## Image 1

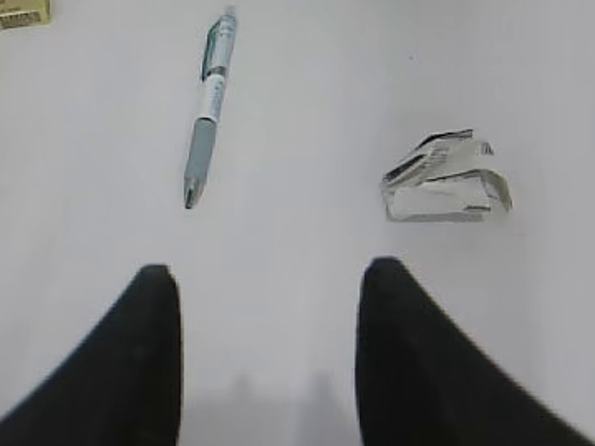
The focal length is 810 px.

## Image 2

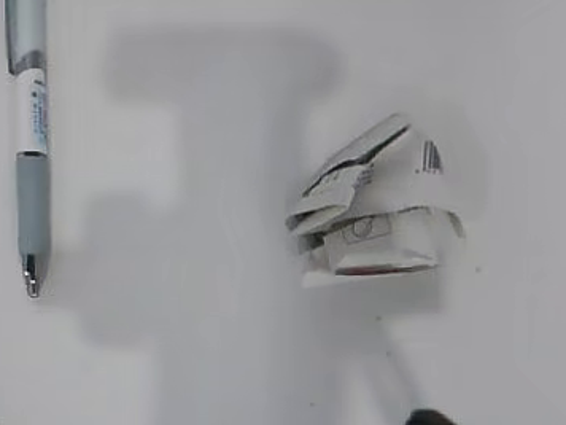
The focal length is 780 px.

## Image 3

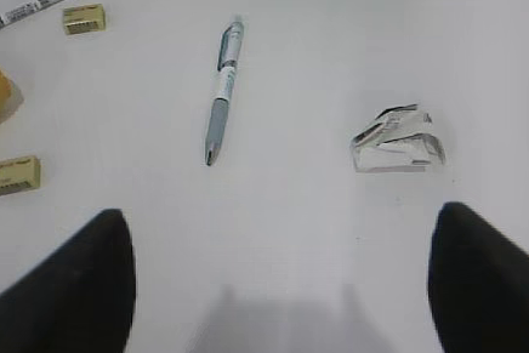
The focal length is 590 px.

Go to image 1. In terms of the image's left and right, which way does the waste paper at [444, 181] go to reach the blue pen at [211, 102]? left
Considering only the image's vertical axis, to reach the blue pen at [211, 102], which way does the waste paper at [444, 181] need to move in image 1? up
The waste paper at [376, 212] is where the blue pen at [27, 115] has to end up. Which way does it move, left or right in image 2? right
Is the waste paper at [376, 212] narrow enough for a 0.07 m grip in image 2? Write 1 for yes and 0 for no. 1
